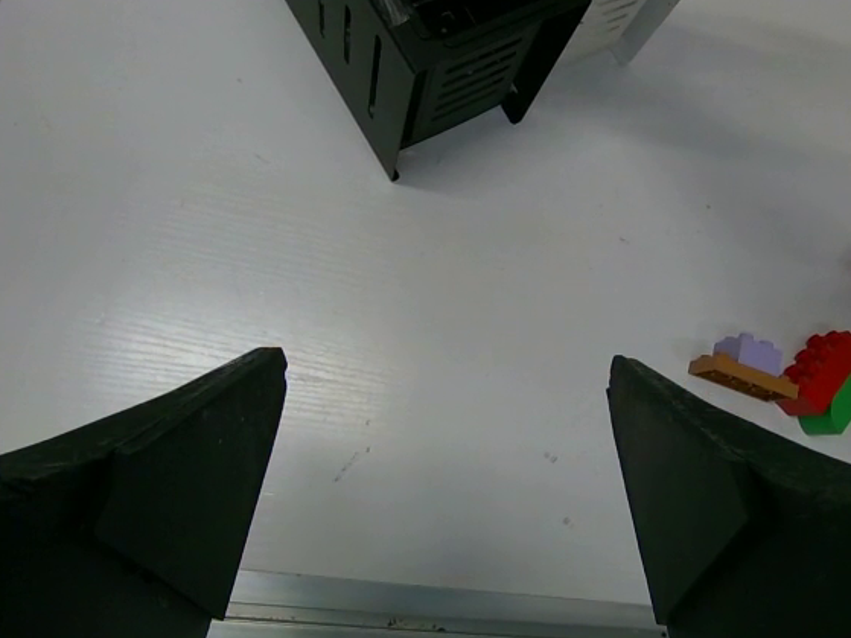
Q1. Going to the pale purple brick near [757, 354] and then back again, does the gripper move leftward first, in the camera's view?
[1] yes
[2] no
A1. 2

Q2. Reading the photo left to right like a line of English text, do you come to the pale purple brick near [757, 354] before or after the photo's centre?
[1] before
[2] after
A2. 2

